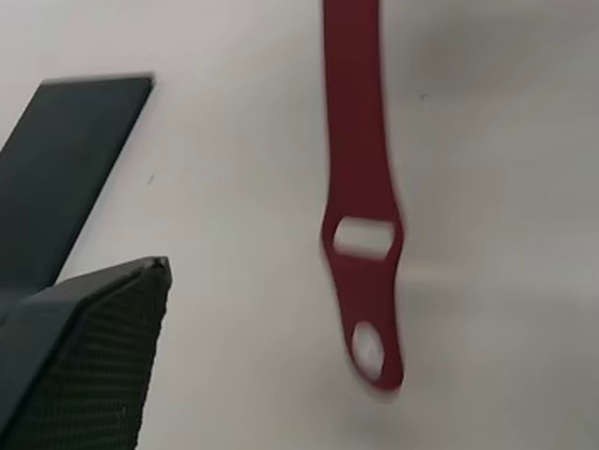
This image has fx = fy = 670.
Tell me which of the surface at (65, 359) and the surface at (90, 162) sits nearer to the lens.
the surface at (65, 359)
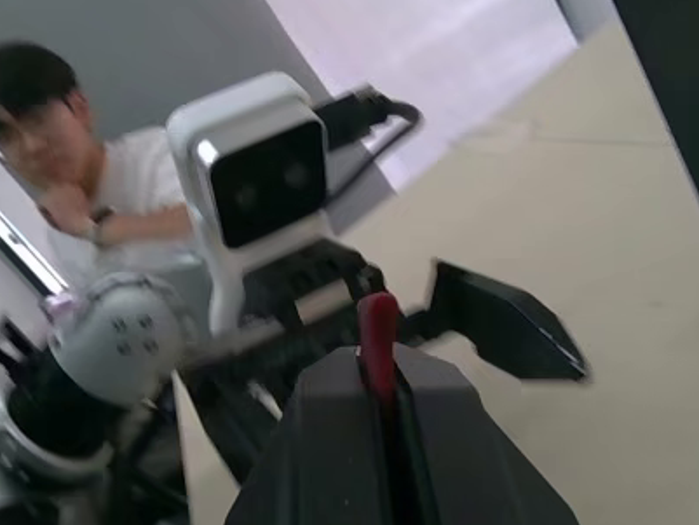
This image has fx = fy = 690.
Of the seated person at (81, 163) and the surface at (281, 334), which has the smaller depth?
the surface at (281, 334)
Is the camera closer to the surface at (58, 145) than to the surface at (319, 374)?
nope
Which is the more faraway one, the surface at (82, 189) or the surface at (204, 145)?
the surface at (82, 189)
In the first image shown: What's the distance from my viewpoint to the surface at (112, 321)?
8.2 centimeters
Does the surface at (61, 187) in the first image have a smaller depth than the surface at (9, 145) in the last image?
yep
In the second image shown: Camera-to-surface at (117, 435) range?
30.5 centimeters
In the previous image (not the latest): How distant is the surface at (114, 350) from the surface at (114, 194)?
21.1 centimeters
